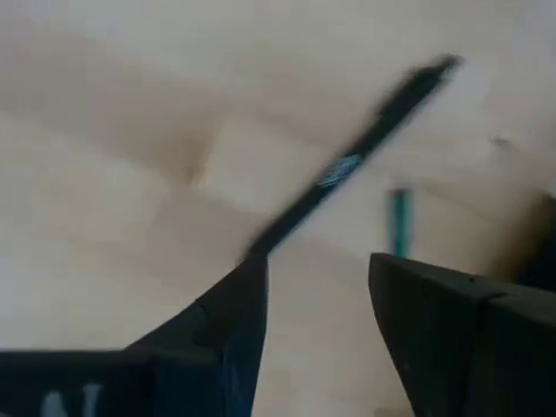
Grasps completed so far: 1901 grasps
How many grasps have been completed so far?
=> 1901 grasps have been completed so far.
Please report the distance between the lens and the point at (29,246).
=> 20.4 centimetres
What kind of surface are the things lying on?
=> A light wooden surface
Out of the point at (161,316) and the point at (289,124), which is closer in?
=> The point at (289,124)
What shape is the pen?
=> It is long, thin and straight.
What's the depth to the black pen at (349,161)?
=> 18.7 centimetres
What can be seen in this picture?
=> A blurry view past two dark gripper fingers shows a black pen and a teal stick-like object lying on a light wooden surface.
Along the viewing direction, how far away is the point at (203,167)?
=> 18.9 centimetres
